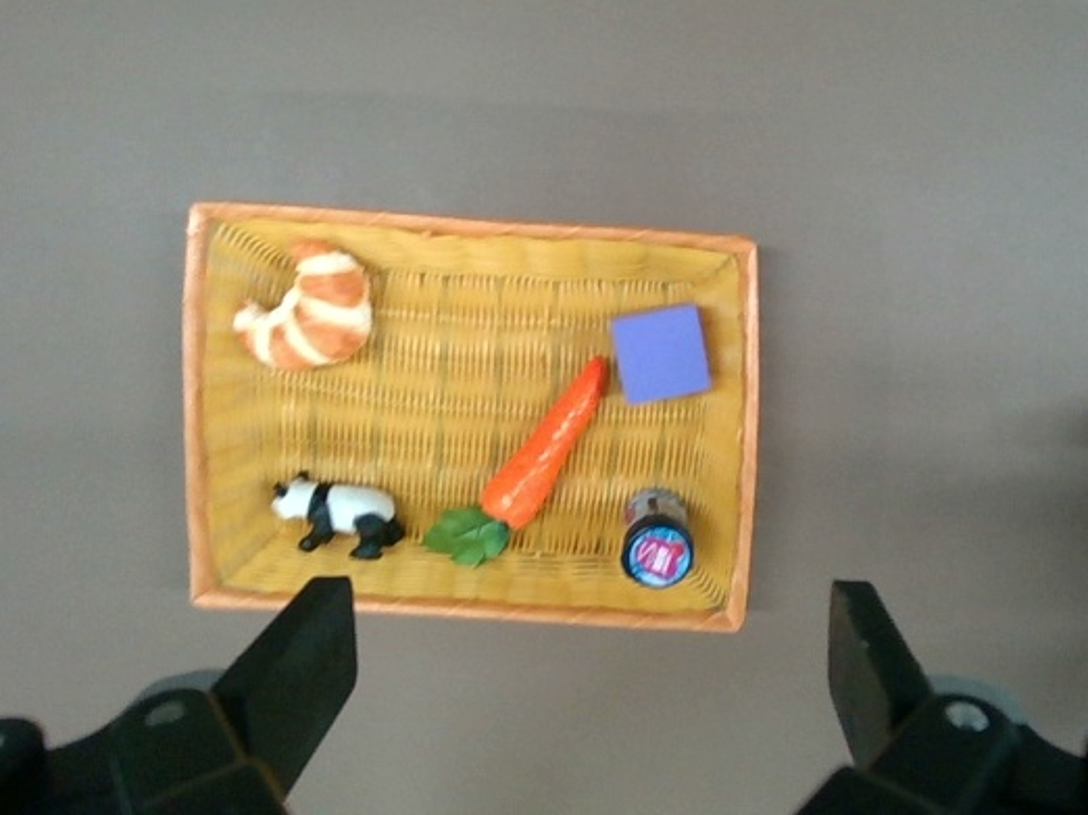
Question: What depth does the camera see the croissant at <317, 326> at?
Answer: Close to 56.6 cm.

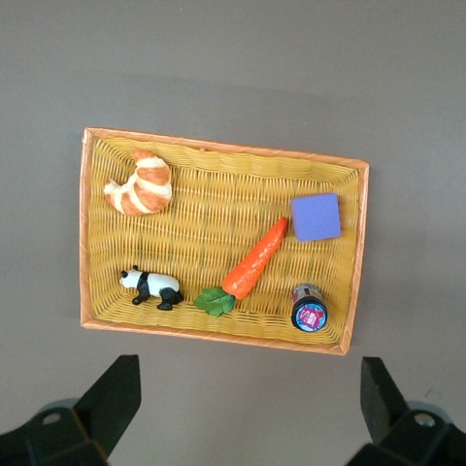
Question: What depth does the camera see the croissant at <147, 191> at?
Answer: Close to 52.6 cm.

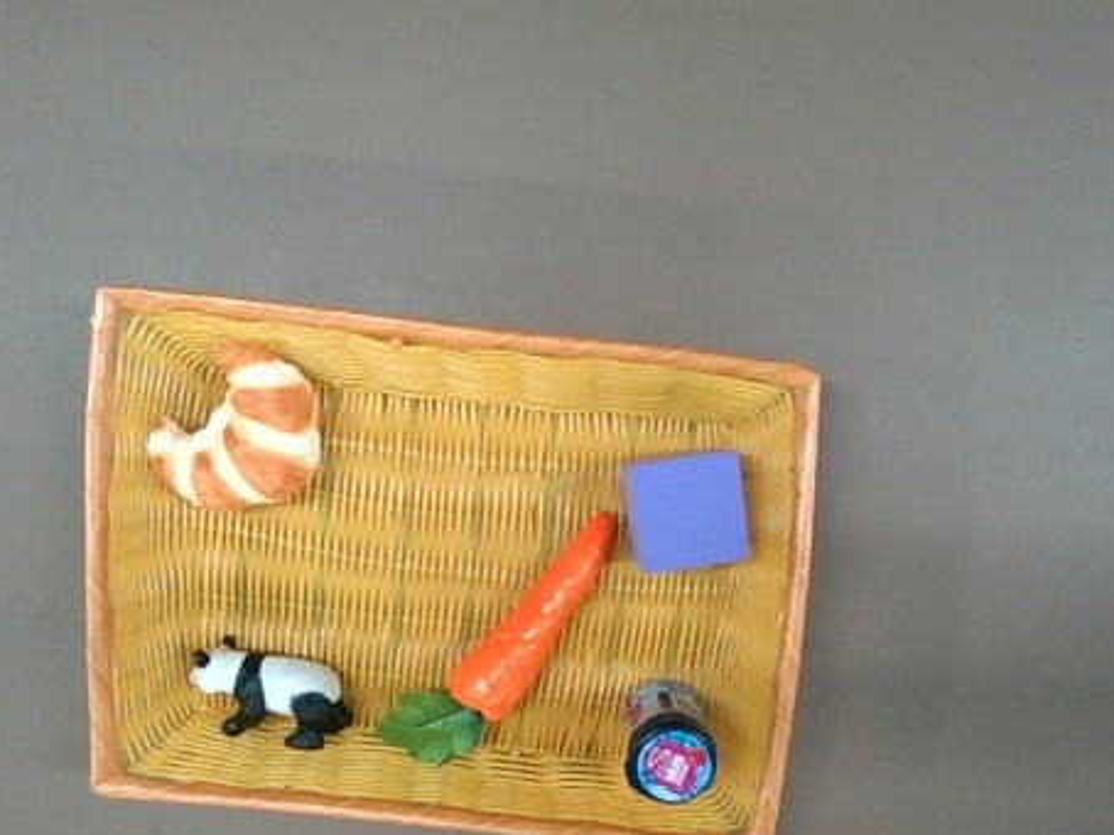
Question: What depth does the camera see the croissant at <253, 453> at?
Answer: Close to 52.3 cm.

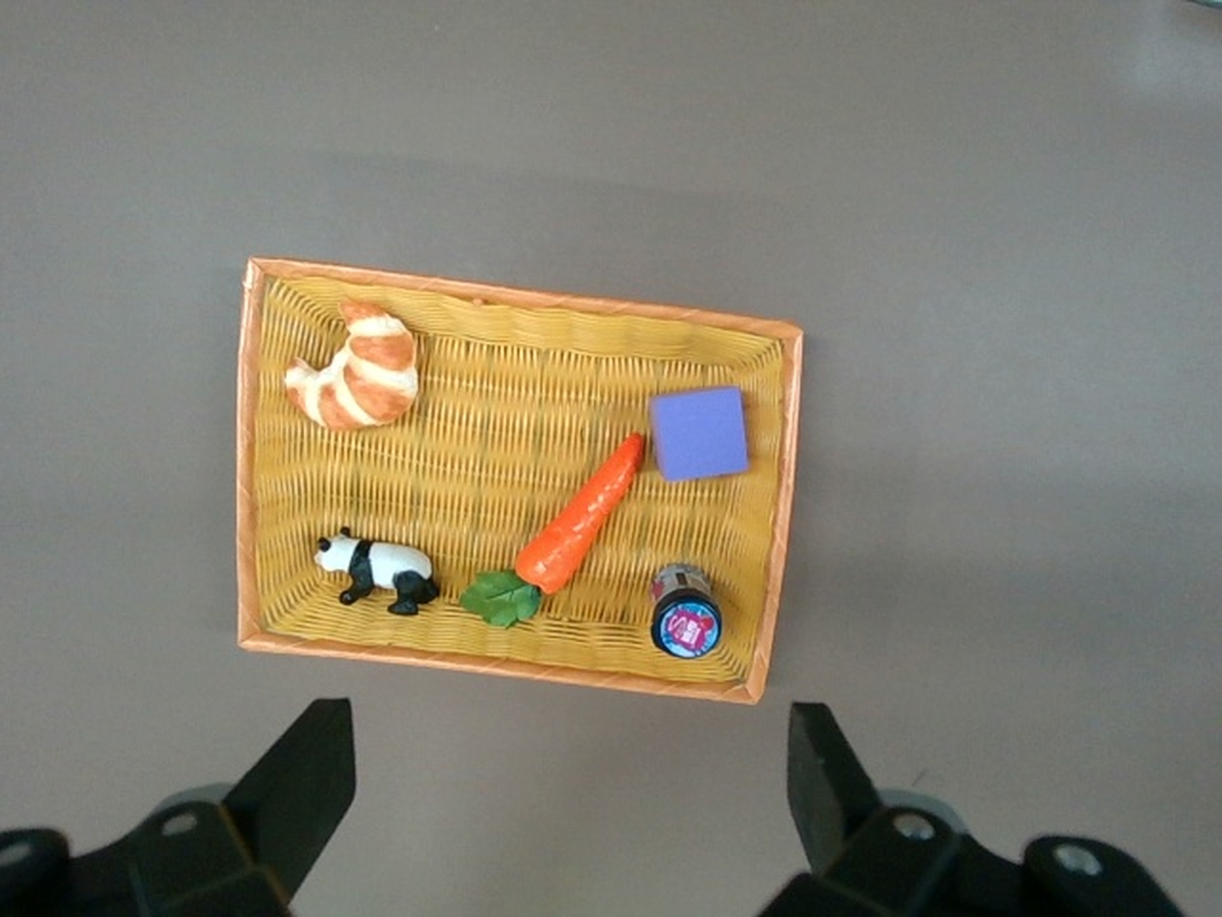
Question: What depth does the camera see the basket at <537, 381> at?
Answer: Close to 58.2 cm.

